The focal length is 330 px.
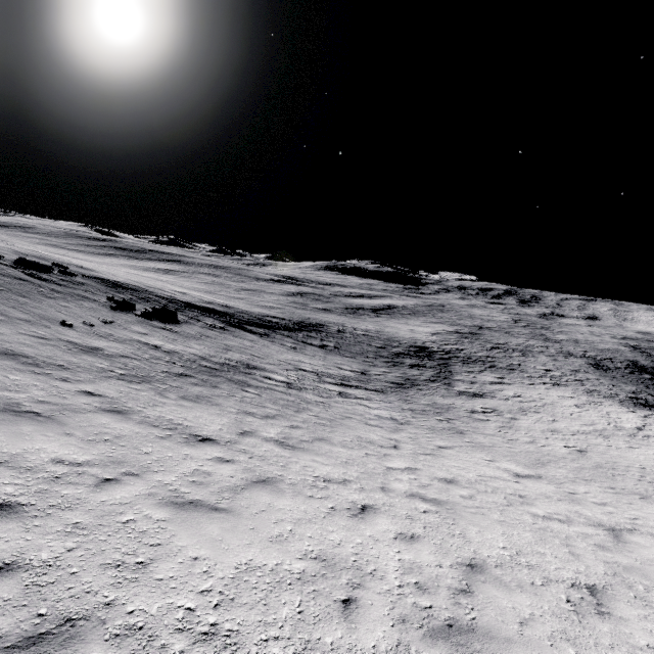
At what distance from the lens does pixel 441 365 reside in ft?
110

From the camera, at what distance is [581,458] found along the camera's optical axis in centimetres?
1560

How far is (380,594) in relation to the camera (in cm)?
450

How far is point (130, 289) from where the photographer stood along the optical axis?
26.9 meters

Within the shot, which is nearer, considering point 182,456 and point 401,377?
point 182,456

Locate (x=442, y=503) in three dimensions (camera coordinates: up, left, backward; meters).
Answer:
(-4.40, -2.89, -8.16)

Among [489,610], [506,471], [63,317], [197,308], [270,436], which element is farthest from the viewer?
[197,308]

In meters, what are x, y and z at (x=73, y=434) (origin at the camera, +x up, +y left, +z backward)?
(-2.08, 4.90, -6.31)

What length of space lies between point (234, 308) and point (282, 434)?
28.8 m

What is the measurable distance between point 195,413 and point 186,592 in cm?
642

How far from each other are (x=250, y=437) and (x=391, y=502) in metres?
4.14

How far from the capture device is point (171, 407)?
373 inches

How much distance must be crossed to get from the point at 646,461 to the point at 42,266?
37329 millimetres

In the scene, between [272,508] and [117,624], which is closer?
[117,624]

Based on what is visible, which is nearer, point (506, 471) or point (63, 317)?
point (506, 471)

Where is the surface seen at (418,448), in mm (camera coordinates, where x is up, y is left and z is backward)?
(-4721, -3566, -12750)

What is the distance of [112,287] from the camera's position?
25.3m

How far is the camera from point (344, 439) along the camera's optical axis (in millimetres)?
11461

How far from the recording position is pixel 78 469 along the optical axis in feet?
17.6

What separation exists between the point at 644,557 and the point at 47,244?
319 feet

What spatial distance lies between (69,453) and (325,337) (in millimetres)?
29680

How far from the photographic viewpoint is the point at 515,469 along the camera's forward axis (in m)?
12.6

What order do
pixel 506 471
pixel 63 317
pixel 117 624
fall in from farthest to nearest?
pixel 63 317
pixel 506 471
pixel 117 624
